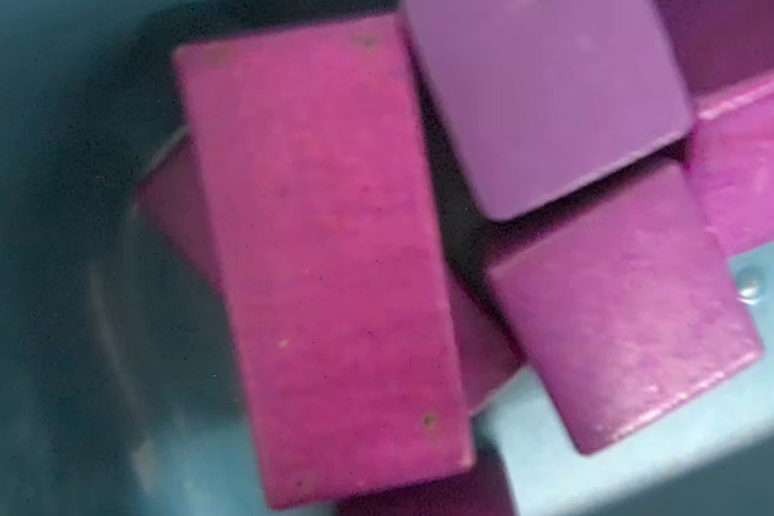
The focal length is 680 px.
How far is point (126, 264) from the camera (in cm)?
11.0
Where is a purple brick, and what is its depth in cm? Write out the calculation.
Position in the image: (541, 46)
Endpoints: (438, 110), (657, 16)
Span in pixels = sqrt((657 - 438)**2 + (110 - 16)**2) = 238 px
True span ~ 2.8 cm
Distance from the camera = focal length * true span / span in pixels = 680 * 2.8 / 238 = 8.0 cm
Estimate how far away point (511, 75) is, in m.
0.080
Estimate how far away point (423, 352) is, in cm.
8.8
